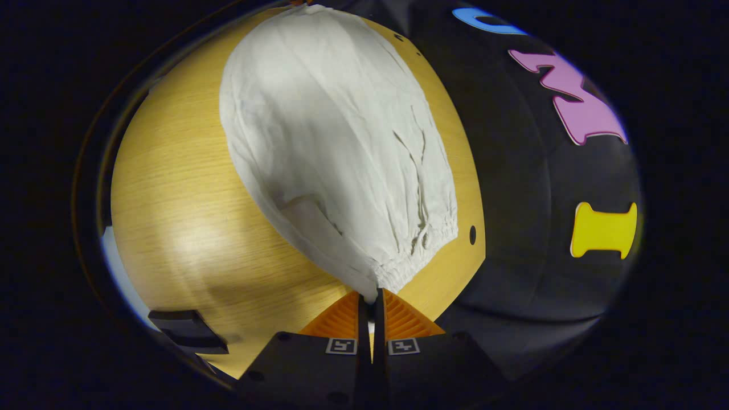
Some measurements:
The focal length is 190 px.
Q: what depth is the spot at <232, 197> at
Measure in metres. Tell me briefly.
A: Estimated at 0.115 m.
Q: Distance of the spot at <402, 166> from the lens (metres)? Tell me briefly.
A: Maybe 0.234 m.
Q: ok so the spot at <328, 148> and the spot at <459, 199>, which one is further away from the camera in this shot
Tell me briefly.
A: It's the spot at <459, 199>.
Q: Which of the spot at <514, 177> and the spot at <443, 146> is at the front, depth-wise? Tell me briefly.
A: That would be the spot at <443, 146>.
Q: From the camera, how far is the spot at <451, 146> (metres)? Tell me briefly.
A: Close to 0.391 m.
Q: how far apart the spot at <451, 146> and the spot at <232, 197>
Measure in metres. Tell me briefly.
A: I'd say 0.452 m.
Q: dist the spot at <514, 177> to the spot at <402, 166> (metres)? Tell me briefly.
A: About 0.451 m.
